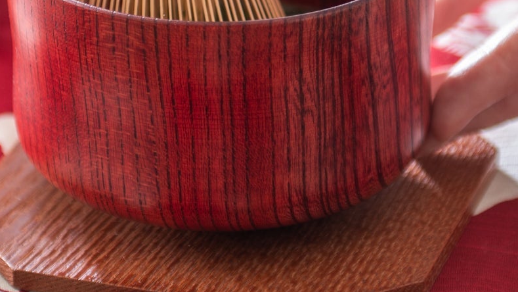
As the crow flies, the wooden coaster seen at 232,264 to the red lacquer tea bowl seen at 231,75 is 7.2 cm.
